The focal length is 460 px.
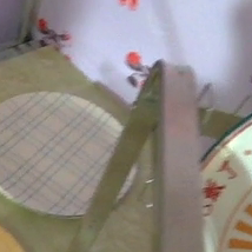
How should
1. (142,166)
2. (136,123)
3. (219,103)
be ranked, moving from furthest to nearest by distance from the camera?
(142,166), (219,103), (136,123)

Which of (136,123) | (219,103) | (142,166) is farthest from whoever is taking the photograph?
(142,166)

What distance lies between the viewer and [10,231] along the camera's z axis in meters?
0.621

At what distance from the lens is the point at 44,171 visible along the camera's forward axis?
694 mm

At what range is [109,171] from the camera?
392 millimetres

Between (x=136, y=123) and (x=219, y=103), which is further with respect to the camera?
(x=219, y=103)

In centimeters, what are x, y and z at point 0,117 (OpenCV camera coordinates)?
(-20.5, -1.4, 73.1)

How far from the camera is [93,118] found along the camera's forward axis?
0.798 m

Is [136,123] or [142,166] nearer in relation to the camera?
[136,123]

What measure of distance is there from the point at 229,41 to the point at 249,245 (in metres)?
0.450

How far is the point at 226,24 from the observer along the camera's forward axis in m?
0.668

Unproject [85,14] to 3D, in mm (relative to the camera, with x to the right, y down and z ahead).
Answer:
(-76, -204, 845)

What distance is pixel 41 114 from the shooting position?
770mm

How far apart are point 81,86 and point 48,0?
0.184 meters

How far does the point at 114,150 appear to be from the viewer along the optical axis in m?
0.373

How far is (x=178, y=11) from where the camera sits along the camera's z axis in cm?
71.2

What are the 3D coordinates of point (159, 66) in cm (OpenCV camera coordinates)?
(2.0, -3.7, 29.3)

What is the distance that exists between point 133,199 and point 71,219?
0.112 metres

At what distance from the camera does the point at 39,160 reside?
705 millimetres

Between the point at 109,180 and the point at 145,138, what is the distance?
0.067 meters

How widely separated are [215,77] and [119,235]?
275mm
